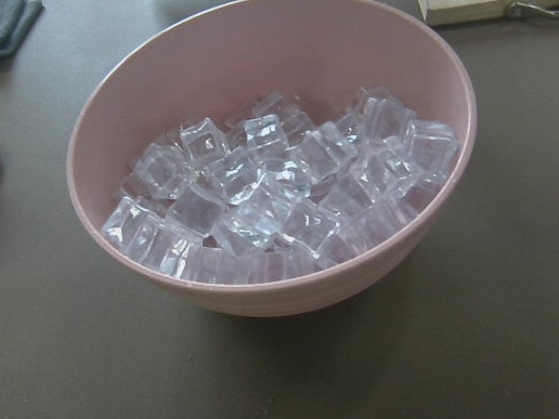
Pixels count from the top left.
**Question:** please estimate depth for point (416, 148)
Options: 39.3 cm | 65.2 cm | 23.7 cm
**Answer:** 23.7 cm

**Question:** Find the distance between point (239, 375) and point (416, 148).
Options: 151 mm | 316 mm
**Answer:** 151 mm

